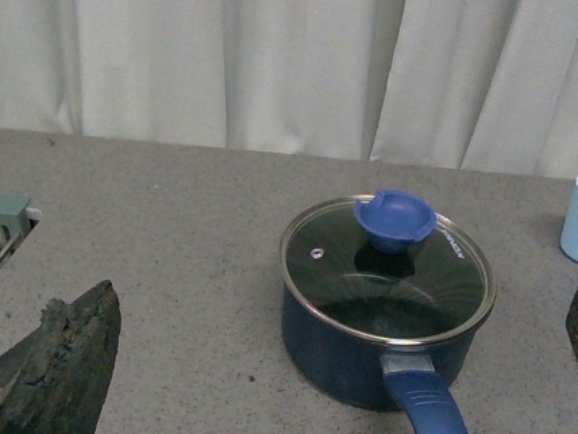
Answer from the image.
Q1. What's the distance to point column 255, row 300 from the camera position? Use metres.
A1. 0.502

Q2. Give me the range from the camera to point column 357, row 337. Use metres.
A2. 0.364

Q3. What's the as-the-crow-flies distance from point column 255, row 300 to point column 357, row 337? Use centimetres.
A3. 15.8

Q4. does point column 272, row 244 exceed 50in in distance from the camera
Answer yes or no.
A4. no

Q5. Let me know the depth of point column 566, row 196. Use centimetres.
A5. 69.2

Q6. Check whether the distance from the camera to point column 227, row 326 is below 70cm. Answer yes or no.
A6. yes

